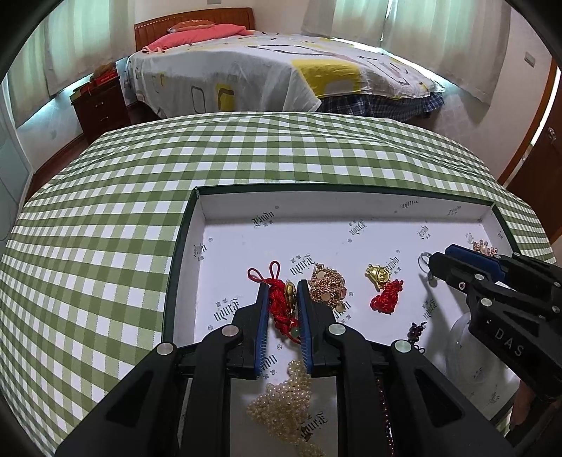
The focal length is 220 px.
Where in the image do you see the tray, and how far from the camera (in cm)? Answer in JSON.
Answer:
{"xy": [351, 224], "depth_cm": 17.4}

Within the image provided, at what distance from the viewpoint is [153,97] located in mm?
891

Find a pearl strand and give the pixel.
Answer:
(285, 404)

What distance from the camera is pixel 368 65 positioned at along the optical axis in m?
0.551

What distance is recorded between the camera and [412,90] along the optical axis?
68.4 cm

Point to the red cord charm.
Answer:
[279,302]

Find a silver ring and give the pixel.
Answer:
(424, 259)

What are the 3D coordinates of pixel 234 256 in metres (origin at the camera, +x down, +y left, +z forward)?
(0.015, 0.035, 0.151)

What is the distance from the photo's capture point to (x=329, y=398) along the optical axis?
10.0cm

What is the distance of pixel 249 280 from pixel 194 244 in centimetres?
4.5

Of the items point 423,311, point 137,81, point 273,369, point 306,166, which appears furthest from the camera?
point 137,81

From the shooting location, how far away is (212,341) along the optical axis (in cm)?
6.8

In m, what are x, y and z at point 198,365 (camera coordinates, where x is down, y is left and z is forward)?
(0.042, 0.027, 0.056)

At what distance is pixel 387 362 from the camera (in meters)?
0.061

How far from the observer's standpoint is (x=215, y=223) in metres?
0.166

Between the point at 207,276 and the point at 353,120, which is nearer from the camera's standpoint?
the point at 207,276

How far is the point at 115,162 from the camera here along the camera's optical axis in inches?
8.45

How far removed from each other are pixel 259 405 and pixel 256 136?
0.269 metres

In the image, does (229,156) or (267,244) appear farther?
(229,156)

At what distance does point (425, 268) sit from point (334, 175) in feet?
0.417

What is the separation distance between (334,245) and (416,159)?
0.192 metres
